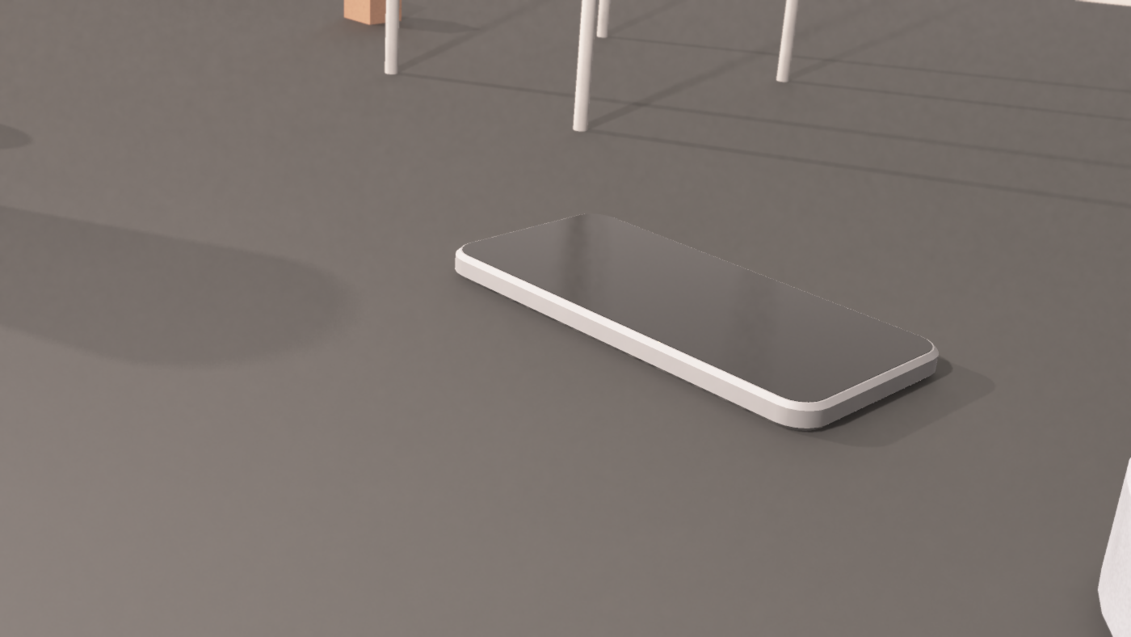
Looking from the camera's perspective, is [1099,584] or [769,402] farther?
[769,402]

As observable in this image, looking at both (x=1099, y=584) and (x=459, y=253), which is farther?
(x=459, y=253)

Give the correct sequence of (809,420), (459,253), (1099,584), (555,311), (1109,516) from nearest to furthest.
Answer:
1. (1099,584)
2. (1109,516)
3. (809,420)
4. (555,311)
5. (459,253)

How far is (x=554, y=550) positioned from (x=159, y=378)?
0.13m

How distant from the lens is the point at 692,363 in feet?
1.25

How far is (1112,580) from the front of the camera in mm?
285

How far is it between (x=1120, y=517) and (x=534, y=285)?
0.627 feet

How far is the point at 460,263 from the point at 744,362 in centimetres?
10.7

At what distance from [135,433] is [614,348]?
0.14m

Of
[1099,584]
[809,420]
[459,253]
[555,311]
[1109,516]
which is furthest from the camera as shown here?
[459,253]

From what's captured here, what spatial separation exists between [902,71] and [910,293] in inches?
13.66

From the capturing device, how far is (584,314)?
409mm

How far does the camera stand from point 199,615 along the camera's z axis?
0.27 metres

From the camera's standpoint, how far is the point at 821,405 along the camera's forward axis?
1.190ft

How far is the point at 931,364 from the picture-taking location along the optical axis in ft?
1.30

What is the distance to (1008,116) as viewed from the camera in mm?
697

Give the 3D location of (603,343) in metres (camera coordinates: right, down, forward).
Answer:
(0.011, 0.007, 0.407)

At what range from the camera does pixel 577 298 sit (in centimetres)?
41.6

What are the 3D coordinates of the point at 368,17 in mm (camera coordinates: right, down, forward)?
(-111, -170, 794)

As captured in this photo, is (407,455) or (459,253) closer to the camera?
(407,455)

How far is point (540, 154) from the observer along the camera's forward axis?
58.0cm

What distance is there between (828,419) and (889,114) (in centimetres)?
35.4

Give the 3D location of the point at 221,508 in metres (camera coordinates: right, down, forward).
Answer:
(-0.076, 0.042, 0.311)
